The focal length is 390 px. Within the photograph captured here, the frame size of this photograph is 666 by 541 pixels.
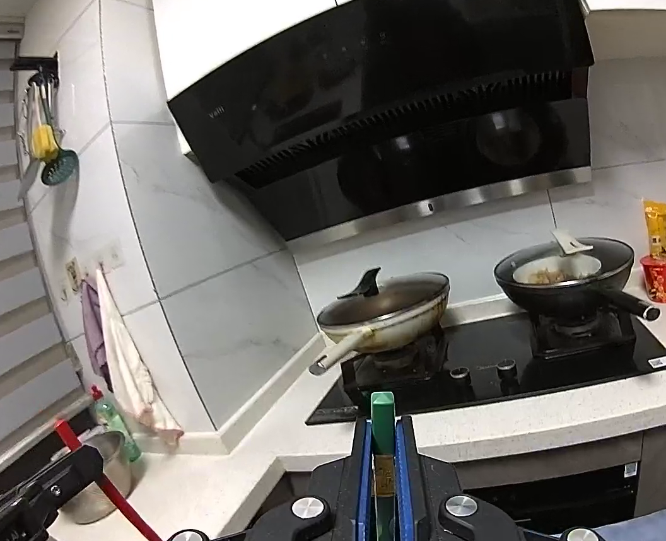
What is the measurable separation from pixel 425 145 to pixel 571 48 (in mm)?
423

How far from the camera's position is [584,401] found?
0.512m

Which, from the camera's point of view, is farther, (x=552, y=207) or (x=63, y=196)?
(x=552, y=207)

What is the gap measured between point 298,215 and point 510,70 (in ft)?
2.206

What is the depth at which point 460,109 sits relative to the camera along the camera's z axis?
79.7 centimetres

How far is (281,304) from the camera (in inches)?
44.37

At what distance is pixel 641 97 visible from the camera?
763mm

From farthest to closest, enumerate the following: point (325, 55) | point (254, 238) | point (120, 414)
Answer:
1. point (254, 238)
2. point (120, 414)
3. point (325, 55)

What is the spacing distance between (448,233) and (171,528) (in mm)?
978

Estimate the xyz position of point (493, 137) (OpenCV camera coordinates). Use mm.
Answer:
(364, -329, 835)

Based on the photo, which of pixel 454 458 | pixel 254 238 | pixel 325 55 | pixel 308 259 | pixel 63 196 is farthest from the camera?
pixel 308 259

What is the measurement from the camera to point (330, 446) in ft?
2.194

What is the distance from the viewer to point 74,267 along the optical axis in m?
0.826

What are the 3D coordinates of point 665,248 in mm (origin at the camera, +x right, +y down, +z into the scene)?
(888, -106, 780)

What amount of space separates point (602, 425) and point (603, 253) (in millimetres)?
409

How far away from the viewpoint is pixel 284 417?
2.780ft

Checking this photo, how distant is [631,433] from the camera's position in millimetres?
447

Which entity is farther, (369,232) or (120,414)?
(369,232)

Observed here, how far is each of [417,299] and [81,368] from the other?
92.6 cm

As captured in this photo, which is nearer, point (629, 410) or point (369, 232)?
point (629, 410)

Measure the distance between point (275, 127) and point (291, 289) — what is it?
536 mm

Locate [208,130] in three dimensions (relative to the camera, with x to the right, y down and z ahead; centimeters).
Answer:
(-29.3, -33.0, 84.1)

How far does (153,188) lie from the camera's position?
78.0 centimetres
